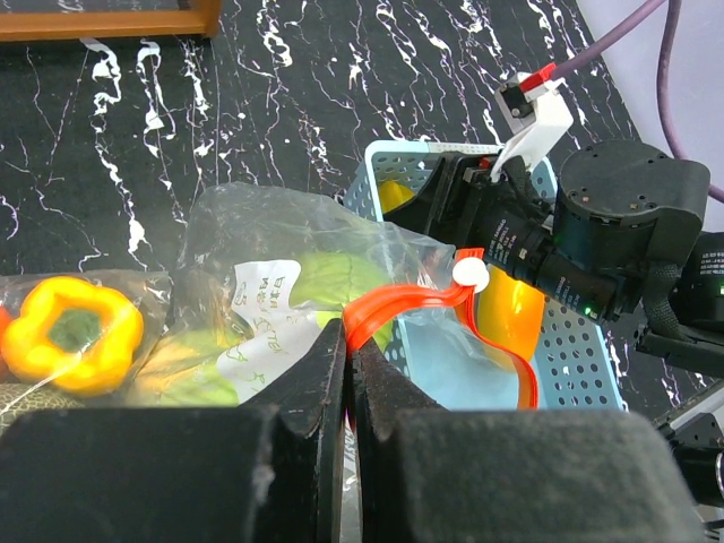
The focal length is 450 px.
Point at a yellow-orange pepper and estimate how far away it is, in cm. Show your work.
Pixel: (74, 330)
Opposite edges: (58, 385), (88, 282)
Apparent size = √((88 - 58)² + (385 - 282)²) = 107 px
Actual size ≈ 6.2 cm
Depth = focal length × actual size / apparent size = 450 × 6.2 / 107 = 26.1 cm
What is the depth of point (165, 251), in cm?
36.7
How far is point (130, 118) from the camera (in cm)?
38.6
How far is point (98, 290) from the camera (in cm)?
27.4
